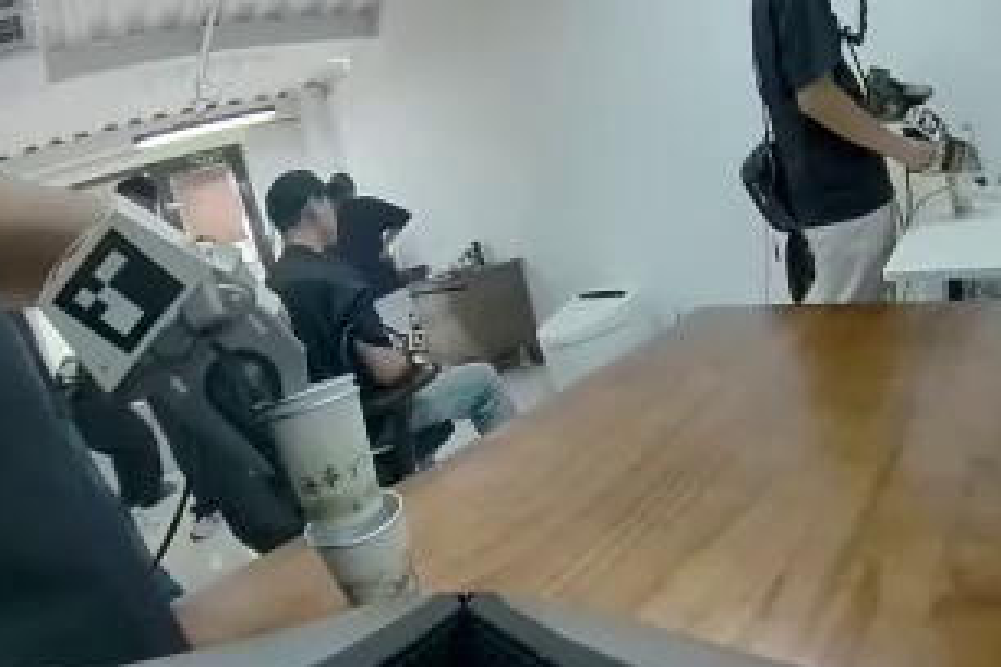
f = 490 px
Does the width of the white paper cup at (315, 426) exceed 0.1 metres? Return a boolean. false
Need to know the nearer one: the white paper cup at (315, 426) or the strip light at (250, 119). The white paper cup is in front.
